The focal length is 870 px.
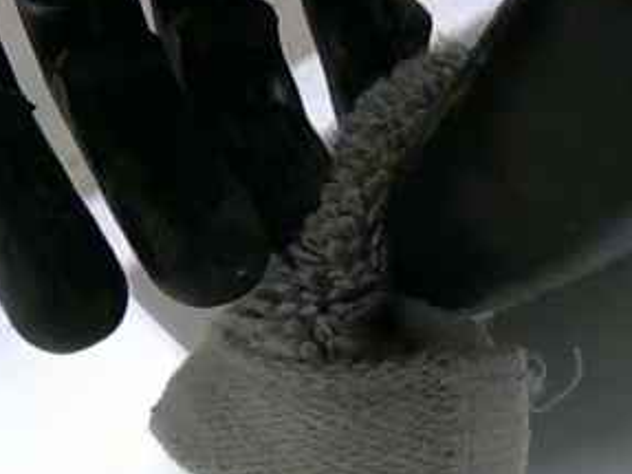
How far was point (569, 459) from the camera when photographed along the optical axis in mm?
197

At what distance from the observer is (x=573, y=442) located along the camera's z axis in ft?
0.66

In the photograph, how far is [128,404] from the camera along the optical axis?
0.33 metres

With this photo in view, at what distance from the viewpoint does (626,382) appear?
21.0 centimetres

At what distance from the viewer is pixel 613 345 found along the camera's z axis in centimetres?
22.3
